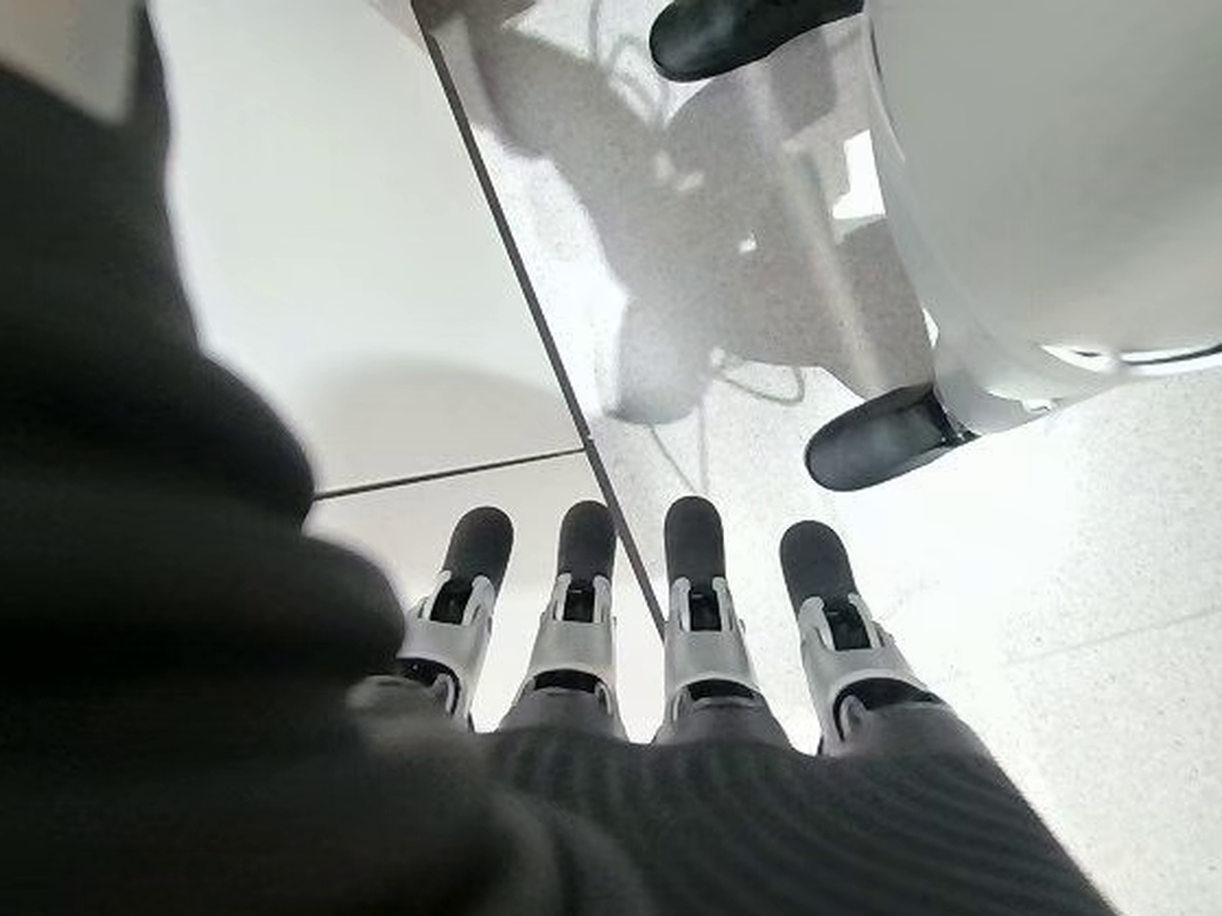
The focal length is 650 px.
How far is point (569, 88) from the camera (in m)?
0.572
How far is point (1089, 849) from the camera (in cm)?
54.5
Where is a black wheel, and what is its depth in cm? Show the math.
Location: (897, 431)
Edges: (869, 404), (900, 476)
Size in pixels = sqrt((900 - 869)^2 + (476 - 404)^2) = 78 px
Actual size: about 6.3 cm
Depth = focal length * actual size / size in pixels = 650 * 6.3 / 78 = 52.5 cm
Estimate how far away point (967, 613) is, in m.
0.548
